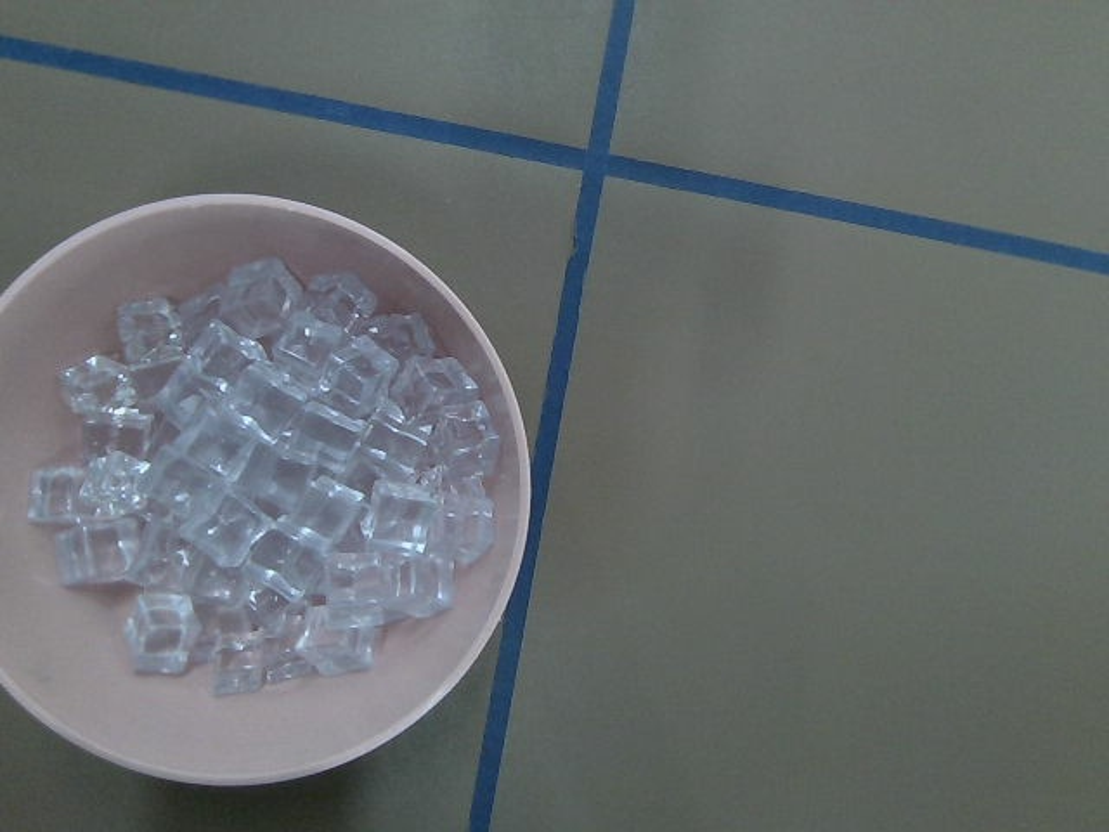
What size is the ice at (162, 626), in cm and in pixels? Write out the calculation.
Actual size ≈ 3.1 cm
Opposite edges: (162, 593), (162, 673)
Apparent size = 673 - 593 = 80 px
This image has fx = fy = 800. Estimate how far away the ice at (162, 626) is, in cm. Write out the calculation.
Depth = focal length * actual size / apparent size = 800 * 3.1 / 80 = 31.0 cm
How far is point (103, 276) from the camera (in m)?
0.292
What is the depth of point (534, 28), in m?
0.374
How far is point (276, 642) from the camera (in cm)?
32.5
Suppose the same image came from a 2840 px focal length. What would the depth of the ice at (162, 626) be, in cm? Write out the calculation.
Depth = focal length * actual size / apparent size = 2840 * 3.1 / 80 = 110.0 cm
